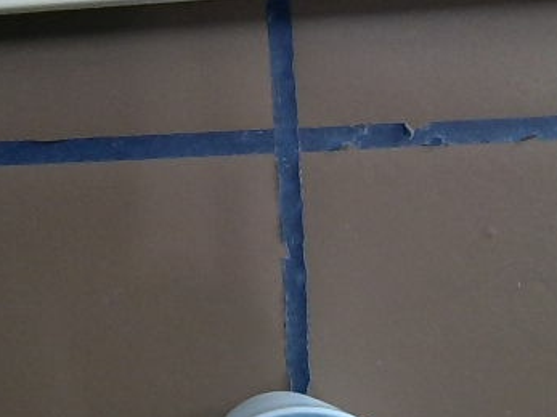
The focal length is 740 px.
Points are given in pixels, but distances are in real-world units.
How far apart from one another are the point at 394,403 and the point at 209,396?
0.239 feet

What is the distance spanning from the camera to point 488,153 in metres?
0.305

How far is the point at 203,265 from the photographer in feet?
0.958

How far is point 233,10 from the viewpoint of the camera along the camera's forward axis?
0.984ft

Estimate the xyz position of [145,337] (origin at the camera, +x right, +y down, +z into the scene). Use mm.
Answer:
(-52, 51, 288)

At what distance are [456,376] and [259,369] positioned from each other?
0.257 feet

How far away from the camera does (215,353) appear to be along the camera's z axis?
0.952 ft

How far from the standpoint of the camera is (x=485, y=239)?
0.303 m

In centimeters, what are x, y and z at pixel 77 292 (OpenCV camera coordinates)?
(-7.9, 3.3, 28.7)

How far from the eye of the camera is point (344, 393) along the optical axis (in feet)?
0.963

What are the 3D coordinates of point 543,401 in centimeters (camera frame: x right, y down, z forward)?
(10.5, 7.7, 30.0)

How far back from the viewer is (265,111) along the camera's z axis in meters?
0.298

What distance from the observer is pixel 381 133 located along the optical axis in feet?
0.990

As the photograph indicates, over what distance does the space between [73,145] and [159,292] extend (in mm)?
68

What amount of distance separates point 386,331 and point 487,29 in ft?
0.420

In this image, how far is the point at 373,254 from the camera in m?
0.298

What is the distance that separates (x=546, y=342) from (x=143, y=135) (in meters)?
0.180

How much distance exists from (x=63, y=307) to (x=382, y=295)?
0.126m
